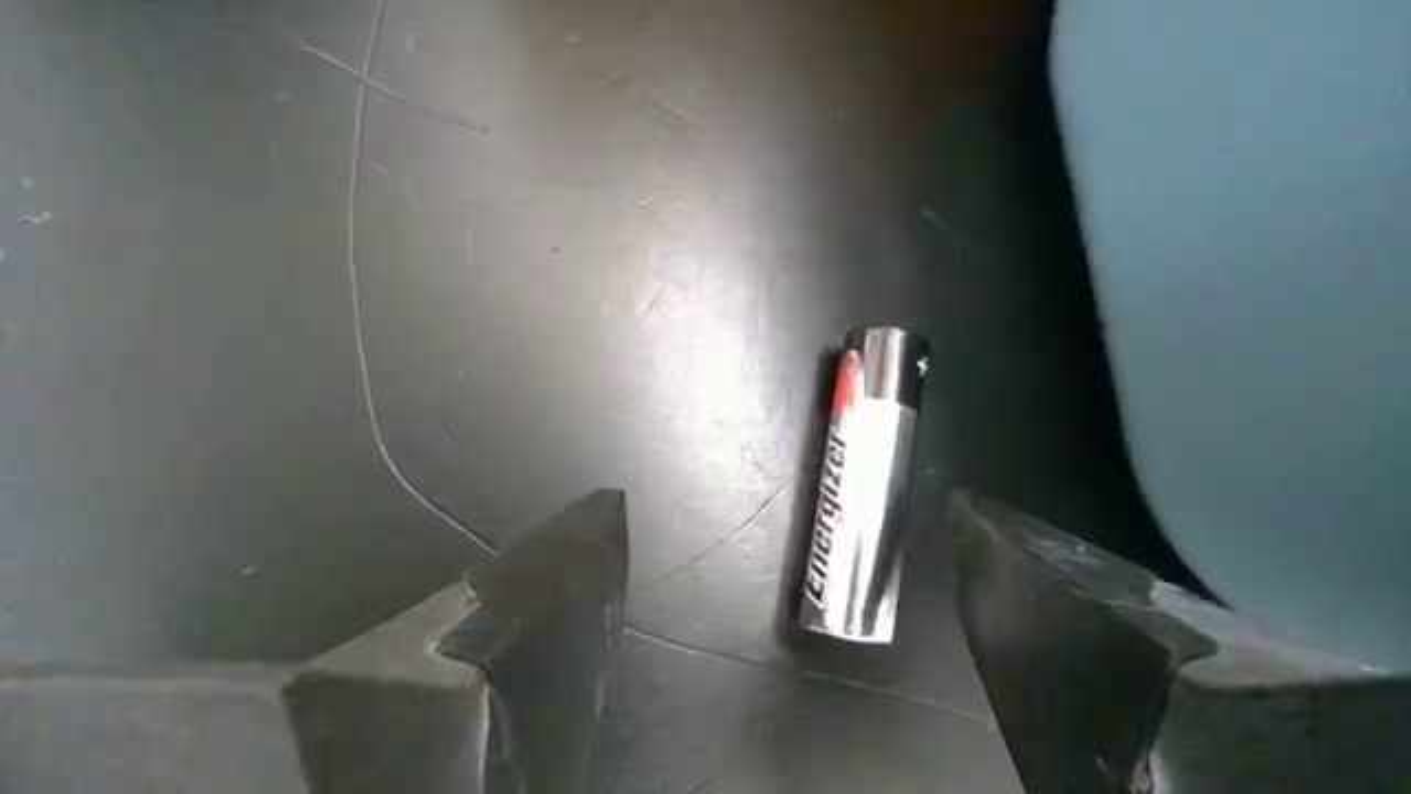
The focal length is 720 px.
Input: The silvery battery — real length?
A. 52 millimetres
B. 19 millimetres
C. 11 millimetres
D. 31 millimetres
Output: A
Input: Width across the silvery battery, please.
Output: 14 millimetres
